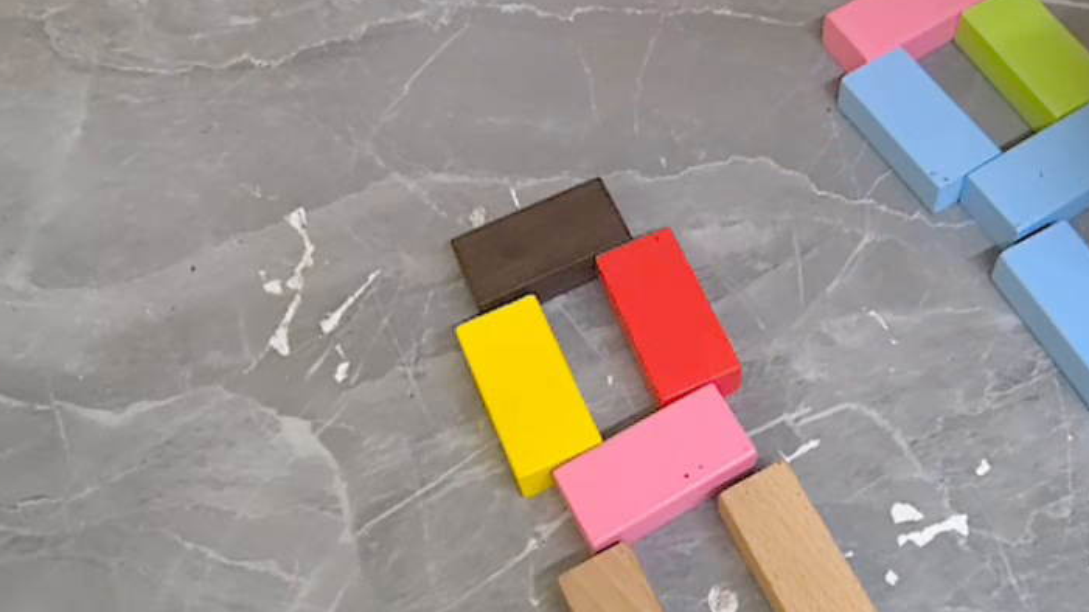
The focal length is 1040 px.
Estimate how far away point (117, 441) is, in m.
0.360
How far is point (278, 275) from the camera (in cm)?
38.7
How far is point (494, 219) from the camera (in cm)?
39.2
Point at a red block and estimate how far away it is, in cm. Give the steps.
Location: (651, 285)
Edge pixels: (634, 240), (699, 386)
Span in the image = sqrt((699 - 634)**2 + (386 - 240)**2) = 160 px
Real span ~ 5.6 cm
Depth = focal length * real span / span in the image = 1040 * 5.6 / 160 = 36.4 cm
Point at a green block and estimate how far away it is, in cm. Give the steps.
Location: (1013, 38)
Edge pixels: (979, 4), (1079, 108)
Span in the image = sqrt((1079 - 979)**2 + (108 - 4)**2) = 144 px
Real span ~ 5.6 cm
Depth = focal length * real span / span in the image = 1040 * 5.6 / 144 = 40.4 cm
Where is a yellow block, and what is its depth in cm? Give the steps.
Location: (507, 342)
Edge pixels: (496, 308), (560, 463)
Span in the image = sqrt((560 - 496)**2 + (463 - 308)**2) = 168 px
Real span ~ 5.7 cm
Depth = focal length * real span / span in the image = 1040 * 5.7 / 168 = 35.3 cm
